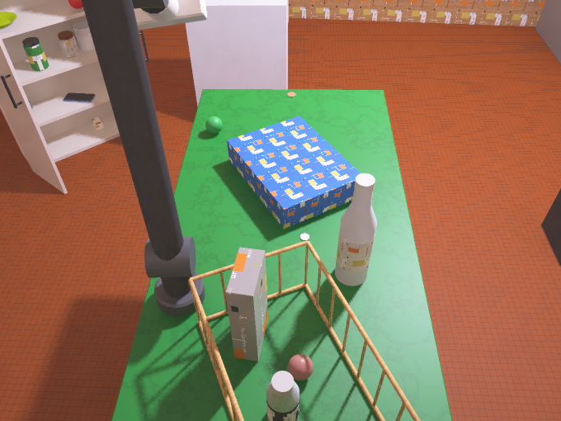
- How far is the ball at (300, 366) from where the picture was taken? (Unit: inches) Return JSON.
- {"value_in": 29.3}
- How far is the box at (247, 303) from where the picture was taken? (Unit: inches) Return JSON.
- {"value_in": 26.8}
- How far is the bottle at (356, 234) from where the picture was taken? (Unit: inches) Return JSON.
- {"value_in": 31.6}
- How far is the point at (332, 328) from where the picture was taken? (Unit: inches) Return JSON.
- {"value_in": 32.6}
